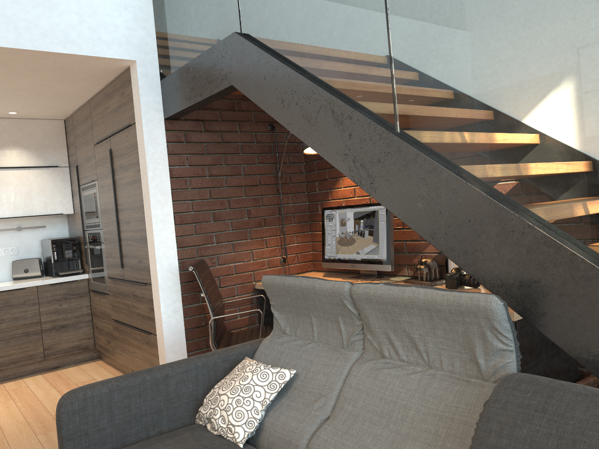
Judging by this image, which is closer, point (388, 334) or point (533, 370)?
point (388, 334)

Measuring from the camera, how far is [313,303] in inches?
88.2

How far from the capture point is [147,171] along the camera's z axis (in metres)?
3.56

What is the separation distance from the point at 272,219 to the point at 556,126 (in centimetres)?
283

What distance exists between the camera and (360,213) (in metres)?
3.66

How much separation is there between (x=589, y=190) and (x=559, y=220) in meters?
0.12

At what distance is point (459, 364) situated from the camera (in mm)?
1680

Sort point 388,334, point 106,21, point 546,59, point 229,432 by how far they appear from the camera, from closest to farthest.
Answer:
point 546,59 → point 388,334 → point 229,432 → point 106,21

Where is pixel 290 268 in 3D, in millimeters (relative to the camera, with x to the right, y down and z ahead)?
(-74, 362, 4250)

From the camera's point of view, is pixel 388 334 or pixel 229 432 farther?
pixel 229 432

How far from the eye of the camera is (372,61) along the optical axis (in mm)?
2068

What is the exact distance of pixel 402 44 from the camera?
1.94 metres

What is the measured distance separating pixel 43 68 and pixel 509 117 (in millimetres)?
3139

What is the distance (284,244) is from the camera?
4.15 m

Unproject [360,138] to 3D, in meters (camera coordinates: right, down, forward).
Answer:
(0.25, -0.35, 2.10)

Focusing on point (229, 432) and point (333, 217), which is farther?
point (333, 217)

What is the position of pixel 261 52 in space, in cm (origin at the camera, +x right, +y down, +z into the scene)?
(-19, -86, 261)

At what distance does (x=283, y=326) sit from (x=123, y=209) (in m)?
2.12

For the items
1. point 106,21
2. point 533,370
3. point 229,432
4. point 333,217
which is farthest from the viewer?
point 333,217

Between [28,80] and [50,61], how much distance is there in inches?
20.2

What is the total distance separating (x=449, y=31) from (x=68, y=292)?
4355 mm

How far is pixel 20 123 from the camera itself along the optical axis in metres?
4.97

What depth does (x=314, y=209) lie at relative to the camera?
14.2 ft
